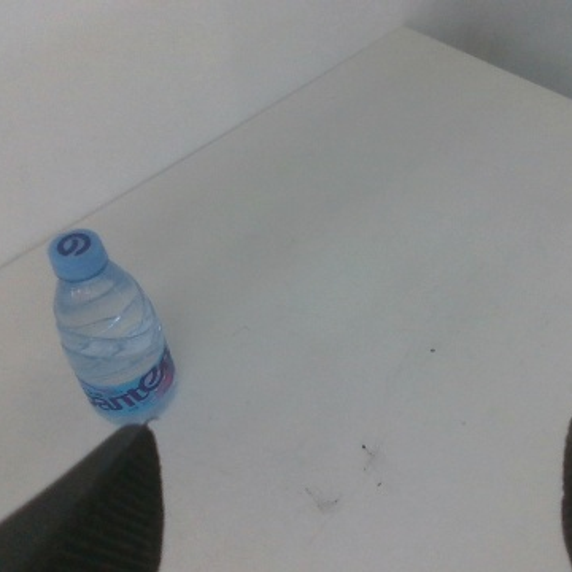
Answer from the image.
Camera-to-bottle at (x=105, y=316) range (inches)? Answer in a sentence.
Its depth is about 17.9 inches.
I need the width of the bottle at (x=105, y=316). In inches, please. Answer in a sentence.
I'd say 2.4 inches.
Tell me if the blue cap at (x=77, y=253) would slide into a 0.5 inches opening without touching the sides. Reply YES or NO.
NO
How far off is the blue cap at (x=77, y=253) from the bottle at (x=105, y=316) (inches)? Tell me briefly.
About 1.9 inches, straight-line.
